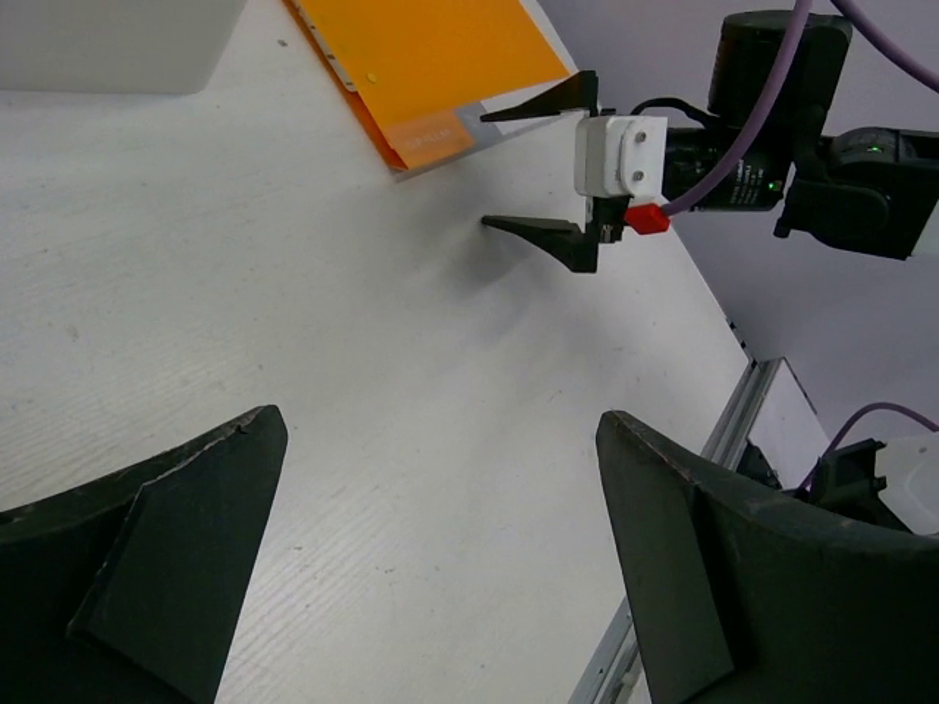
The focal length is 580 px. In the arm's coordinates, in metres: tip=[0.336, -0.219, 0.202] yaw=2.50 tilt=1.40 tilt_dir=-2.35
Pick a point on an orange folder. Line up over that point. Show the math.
Orange folder: at (415, 62)
Spot straight below the gripper: (217, 524)
Offset right in the picture ~ 0.078 m
Offset up in the picture ~ 0.372 m
Picture right, in the arm's axes = (cos(yaw), sin(yaw)) = (cos(2.50), sin(2.50)) = (-0.801, 0.598)
Picture up, in the arm's axes = (-sin(yaw), cos(yaw)) = (-0.598, -0.801)
Move = offset right * picture right + offset up * picture up = 0.078 * (-0.801, 0.598) + 0.372 * (-0.598, -0.801) = (-0.285, -0.251) m
New position = tip + move = (0.336, -0.219) + (-0.285, -0.251) = (0.051, -0.470) m
Length of the move = sqrt((-0.285)**2 + (-0.251)**2) = 0.380 m
Lined up before moving (within 0.02 m)? 0.380 >= 0.02, so no
